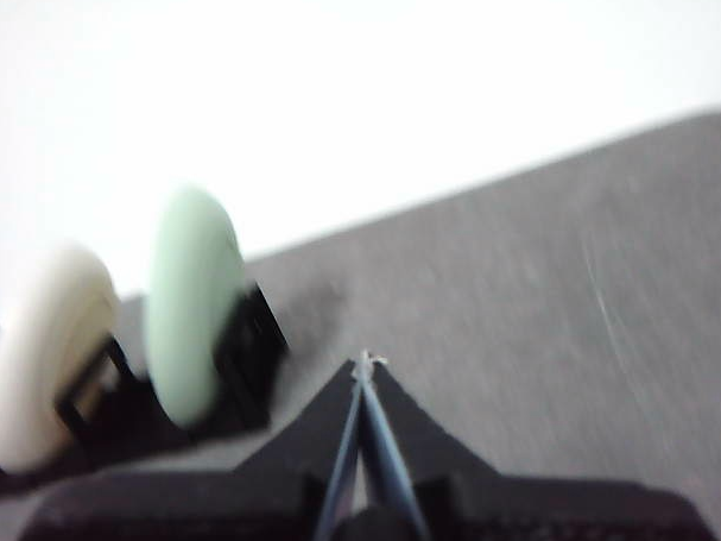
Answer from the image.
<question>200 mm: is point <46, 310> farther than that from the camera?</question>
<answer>yes</answer>
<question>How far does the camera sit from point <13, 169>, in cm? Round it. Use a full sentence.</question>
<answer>The depth of point <13, 169> is 76 cm.</answer>
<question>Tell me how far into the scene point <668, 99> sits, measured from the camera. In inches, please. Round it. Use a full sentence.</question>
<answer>Looking through the camera, point <668, 99> is about 27 in away.</answer>
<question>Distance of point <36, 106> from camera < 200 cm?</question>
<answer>yes</answer>
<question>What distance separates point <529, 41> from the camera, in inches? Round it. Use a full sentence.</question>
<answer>The distance from the camera to point <529, 41> is 26 in.</answer>
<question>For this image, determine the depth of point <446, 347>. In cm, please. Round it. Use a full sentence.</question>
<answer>Along the camera's viewing axis, point <446, 347> is 46 cm out.</answer>
